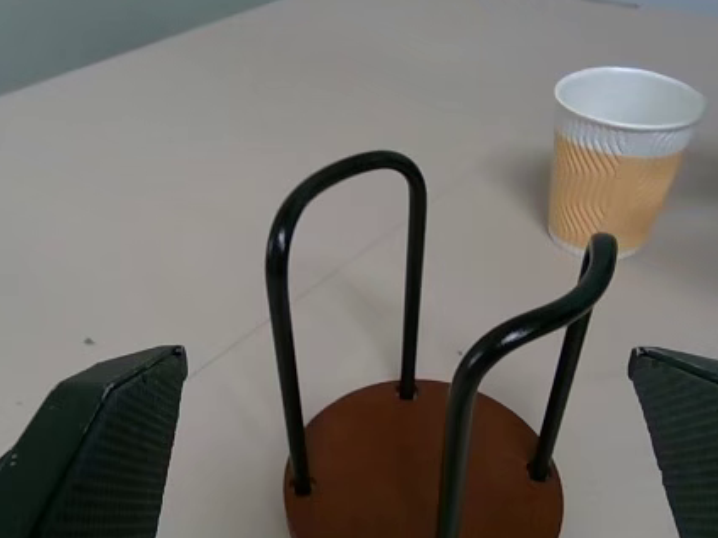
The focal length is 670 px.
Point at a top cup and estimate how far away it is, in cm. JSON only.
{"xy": [617, 180], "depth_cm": 33.1}
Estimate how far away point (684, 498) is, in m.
0.09
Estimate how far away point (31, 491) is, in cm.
6.3
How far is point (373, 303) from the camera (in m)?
0.35
